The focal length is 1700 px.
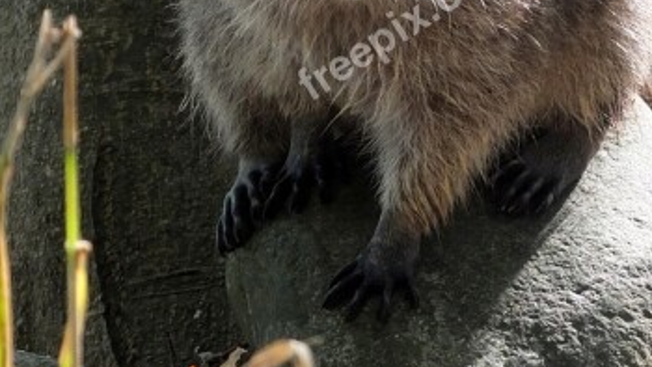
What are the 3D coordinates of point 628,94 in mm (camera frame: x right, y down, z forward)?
(717, -211, 3993)

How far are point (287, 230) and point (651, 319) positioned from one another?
2.65 feet

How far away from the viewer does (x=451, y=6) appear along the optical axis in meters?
3.60

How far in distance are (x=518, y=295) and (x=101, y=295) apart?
1.17 meters

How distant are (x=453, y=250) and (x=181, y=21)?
0.90 metres

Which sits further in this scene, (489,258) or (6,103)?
(6,103)

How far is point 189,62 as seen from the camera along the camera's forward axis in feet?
13.0

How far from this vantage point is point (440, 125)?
12.1 ft

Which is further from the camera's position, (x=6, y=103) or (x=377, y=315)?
(x=6, y=103)

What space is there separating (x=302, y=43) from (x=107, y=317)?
2.86 ft

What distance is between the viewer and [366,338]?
3.37m

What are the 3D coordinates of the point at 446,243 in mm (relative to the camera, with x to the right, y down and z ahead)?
(255, 127, 3616)

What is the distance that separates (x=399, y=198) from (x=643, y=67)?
0.89 m

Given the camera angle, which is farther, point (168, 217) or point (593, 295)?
point (168, 217)

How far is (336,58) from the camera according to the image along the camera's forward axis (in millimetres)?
3717

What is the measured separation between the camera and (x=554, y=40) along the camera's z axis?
3811 mm

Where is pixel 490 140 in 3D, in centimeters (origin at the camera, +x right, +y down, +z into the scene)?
(36, -9, 376)

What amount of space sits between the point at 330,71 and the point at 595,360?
0.89m

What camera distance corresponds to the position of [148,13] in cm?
417

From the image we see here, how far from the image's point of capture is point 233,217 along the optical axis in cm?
377

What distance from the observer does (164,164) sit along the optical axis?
164 inches
